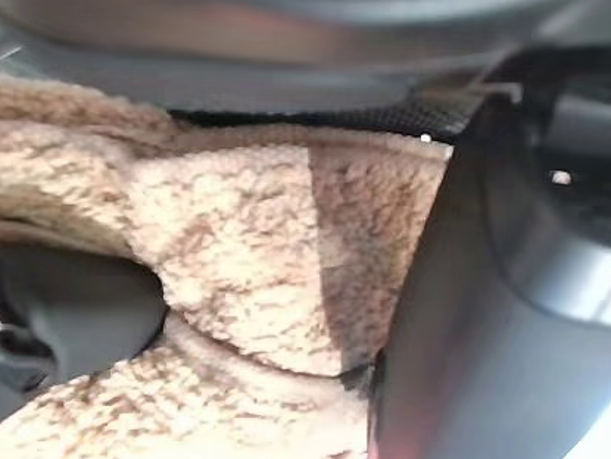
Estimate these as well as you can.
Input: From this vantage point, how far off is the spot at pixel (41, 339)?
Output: The depth is 0.092 m.
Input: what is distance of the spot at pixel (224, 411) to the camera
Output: Maybe 0.095 m.
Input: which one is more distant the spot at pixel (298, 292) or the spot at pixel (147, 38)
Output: The spot at pixel (298, 292) is the farther one.
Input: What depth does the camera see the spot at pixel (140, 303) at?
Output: The depth is 0.097 m.
